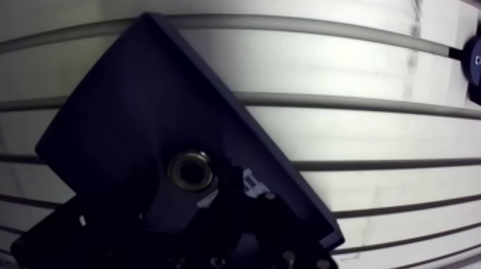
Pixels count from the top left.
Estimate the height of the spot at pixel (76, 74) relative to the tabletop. Measured up from the tabletop, the spot at pixel (76, 74) is at 0 mm.
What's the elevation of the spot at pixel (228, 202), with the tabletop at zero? The spot at pixel (228, 202) is 72 mm above the tabletop.
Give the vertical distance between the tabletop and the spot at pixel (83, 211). Relative to the tabletop, the height of the spot at pixel (83, 211) is 79 mm.
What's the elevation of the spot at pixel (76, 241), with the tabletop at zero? The spot at pixel (76, 241) is 94 mm above the tabletop.
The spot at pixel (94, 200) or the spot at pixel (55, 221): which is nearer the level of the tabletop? Of the spot at pixel (94, 200) and the spot at pixel (55, 221), the spot at pixel (94, 200) is lower.
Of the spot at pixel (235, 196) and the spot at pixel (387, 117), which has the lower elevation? Of the spot at pixel (235, 196) and the spot at pixel (387, 117), the spot at pixel (387, 117) is lower.
